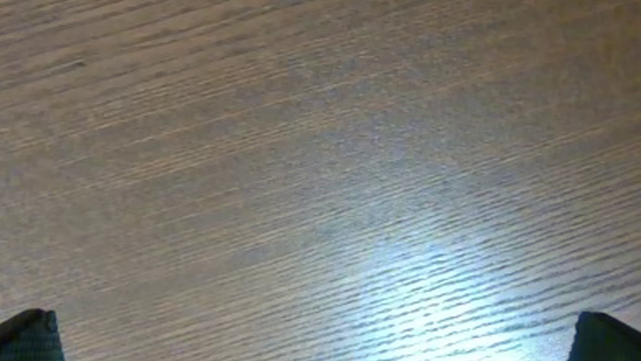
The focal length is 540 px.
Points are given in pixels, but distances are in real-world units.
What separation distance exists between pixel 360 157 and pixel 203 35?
80mm

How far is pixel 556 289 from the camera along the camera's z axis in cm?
26.0

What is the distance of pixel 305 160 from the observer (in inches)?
8.65

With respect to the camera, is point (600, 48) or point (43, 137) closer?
point (43, 137)

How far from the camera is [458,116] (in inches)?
8.84

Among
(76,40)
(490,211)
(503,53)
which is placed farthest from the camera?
(490,211)

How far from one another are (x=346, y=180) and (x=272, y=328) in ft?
0.244

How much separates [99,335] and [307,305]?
3.49 inches

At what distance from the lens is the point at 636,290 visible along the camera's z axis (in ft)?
0.882

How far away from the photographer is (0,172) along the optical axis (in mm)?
201

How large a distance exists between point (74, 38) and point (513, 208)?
195mm

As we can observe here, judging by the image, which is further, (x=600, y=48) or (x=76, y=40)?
(x=600, y=48)

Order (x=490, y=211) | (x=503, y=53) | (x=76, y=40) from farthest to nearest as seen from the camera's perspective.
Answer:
(x=490, y=211)
(x=503, y=53)
(x=76, y=40)

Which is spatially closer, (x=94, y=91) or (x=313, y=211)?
(x=94, y=91)

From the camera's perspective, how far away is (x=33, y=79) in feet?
0.633

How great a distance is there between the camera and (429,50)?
21.4 centimetres

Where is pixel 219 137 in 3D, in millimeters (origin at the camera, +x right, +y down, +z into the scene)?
(-40, -17, 211)

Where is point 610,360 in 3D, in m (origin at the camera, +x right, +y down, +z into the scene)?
(0.045, 0.028, 0.086)

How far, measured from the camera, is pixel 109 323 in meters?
0.227

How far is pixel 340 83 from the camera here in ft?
0.696

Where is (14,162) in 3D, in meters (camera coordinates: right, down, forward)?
(-0.117, -0.007, 0.201)

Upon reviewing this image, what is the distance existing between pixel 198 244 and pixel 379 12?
0.392 feet

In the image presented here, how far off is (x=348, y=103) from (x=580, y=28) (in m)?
0.104
